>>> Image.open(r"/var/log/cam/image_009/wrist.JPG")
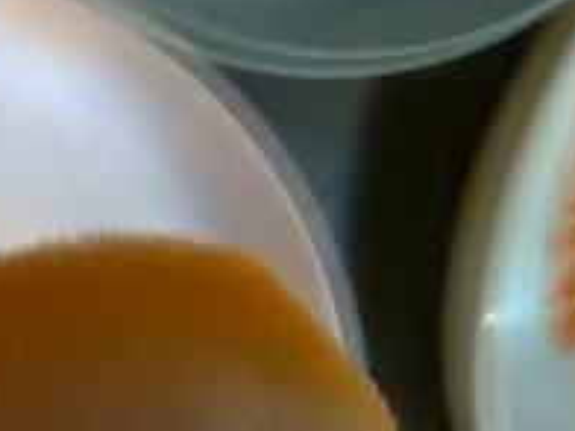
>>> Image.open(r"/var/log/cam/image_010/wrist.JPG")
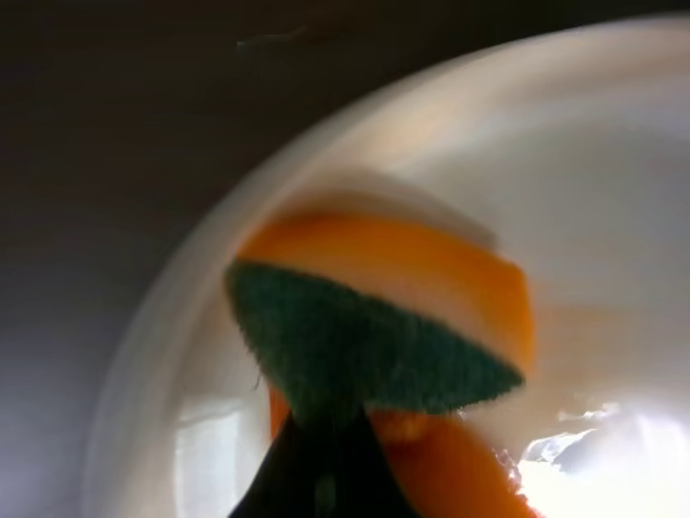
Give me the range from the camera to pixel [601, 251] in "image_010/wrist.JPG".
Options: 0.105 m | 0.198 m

0.105 m

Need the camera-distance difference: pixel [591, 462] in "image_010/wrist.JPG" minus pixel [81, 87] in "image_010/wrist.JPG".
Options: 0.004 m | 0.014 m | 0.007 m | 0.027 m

0.027 m

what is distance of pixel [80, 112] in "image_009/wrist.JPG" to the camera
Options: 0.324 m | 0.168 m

0.168 m

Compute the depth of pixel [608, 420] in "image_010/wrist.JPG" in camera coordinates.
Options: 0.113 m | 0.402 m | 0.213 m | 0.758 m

0.113 m

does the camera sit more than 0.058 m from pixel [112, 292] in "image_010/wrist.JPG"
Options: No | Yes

Yes

